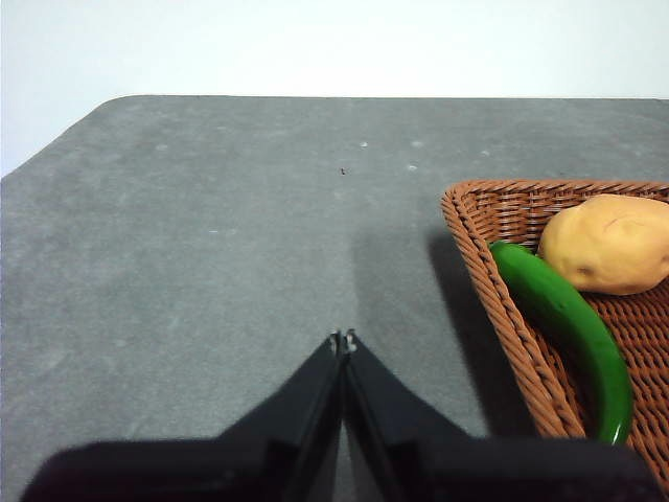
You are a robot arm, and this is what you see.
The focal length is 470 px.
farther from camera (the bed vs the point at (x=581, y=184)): No bed visible
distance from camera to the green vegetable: 26 centimeters
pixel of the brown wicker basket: (x=481, y=252)
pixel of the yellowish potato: (x=607, y=243)
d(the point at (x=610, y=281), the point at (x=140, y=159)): 46 centimeters
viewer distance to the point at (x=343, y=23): 66 centimeters
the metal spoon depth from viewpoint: Metal spoon not visible
